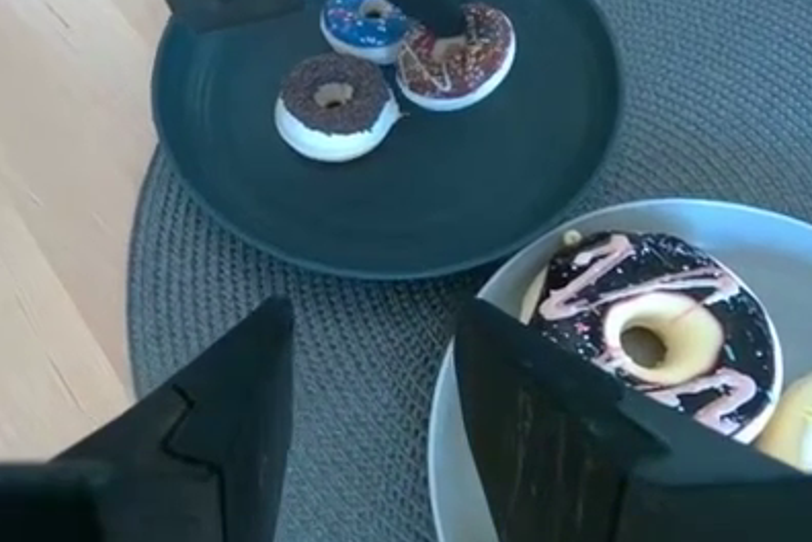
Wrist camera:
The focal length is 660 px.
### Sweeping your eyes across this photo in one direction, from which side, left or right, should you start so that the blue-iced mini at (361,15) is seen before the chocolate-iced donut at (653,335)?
Left.

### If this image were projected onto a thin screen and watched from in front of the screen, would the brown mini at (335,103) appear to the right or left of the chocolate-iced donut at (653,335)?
Left.

